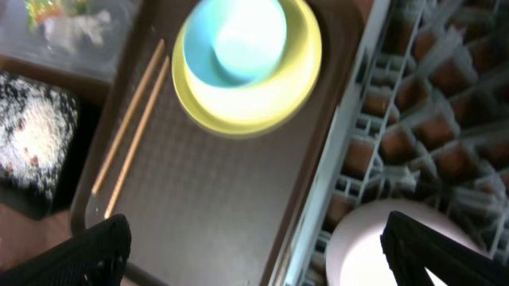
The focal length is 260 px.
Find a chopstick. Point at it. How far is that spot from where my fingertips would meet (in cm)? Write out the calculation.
Where the fingertips would meet: pixel (251, 236), depth ~ 9.5 cm
Chopstick: pixel (160, 50), depth ~ 36.0 cm
Ahead = object depth - fingertip depth = 36.0 - 9.5 = 26.5 cm
Right of the fingertips ~ -12.9 cm
Down from the fingertips ~ -16.3 cm
Straight-line distance = sqrt(ahead**2 + right**2 + down**2) = sqrt(26.5**2 + (-12.9)**2 + (-16.3)**2) = 33.7 cm
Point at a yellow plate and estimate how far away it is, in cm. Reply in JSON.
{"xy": [296, 74], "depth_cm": 30.3}
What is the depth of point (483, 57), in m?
0.243
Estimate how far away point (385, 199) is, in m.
0.251
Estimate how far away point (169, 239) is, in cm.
33.2
